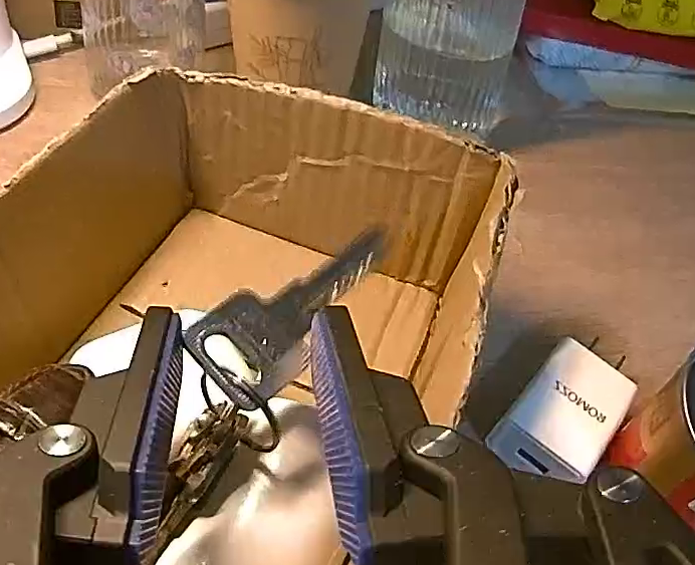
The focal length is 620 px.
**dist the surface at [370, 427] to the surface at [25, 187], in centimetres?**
12.3

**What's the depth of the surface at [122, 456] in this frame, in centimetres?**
7.8

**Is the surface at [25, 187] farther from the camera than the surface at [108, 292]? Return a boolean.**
false

